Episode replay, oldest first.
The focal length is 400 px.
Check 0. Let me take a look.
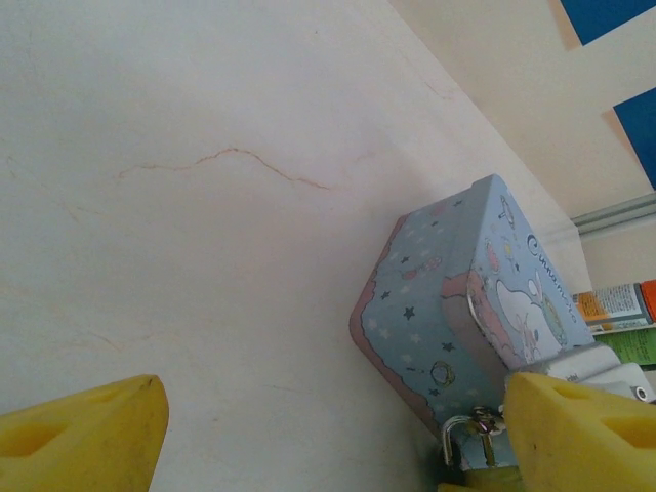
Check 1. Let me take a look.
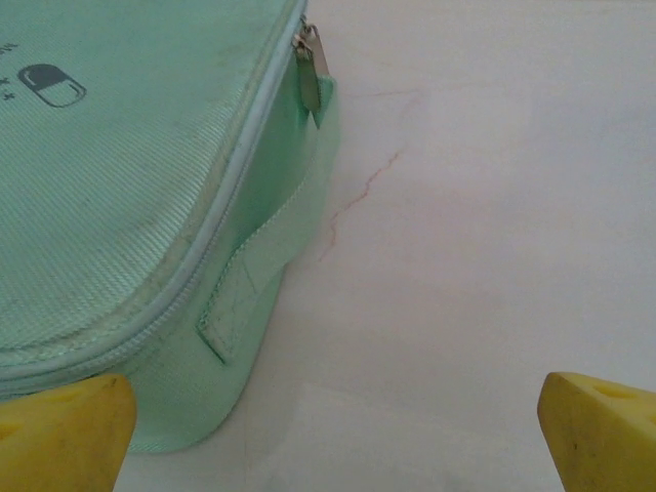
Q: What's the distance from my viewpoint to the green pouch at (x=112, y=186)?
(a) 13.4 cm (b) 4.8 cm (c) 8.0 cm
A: a
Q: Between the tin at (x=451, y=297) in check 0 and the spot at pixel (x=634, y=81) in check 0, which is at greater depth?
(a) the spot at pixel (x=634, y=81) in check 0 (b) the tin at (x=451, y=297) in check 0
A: a
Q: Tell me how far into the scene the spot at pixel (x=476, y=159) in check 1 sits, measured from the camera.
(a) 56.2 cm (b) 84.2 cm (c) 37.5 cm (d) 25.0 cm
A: d
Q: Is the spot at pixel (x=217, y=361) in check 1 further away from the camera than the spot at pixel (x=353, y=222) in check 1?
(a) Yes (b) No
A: b
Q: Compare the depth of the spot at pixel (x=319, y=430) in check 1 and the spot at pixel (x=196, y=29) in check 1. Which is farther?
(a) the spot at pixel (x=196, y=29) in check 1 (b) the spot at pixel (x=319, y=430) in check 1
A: a
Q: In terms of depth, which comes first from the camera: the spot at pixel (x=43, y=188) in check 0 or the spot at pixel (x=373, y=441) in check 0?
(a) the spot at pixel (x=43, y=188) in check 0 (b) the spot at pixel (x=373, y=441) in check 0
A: a
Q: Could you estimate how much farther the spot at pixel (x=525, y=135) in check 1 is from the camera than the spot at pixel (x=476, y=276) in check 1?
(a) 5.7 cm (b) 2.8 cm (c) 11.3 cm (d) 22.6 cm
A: a
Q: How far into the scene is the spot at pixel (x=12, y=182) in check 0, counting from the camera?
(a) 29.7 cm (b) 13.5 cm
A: b
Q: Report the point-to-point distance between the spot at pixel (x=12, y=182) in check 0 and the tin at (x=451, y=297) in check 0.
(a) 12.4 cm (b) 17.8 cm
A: b
